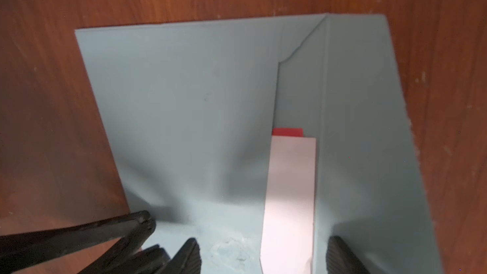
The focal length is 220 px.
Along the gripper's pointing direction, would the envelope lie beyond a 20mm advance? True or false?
True.
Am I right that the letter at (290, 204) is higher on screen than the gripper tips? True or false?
True.
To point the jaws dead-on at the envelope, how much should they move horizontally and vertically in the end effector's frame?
Left 35mm; up 50mm.
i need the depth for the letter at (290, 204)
104mm.
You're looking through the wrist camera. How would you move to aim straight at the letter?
Right 14mm; up 9mm.
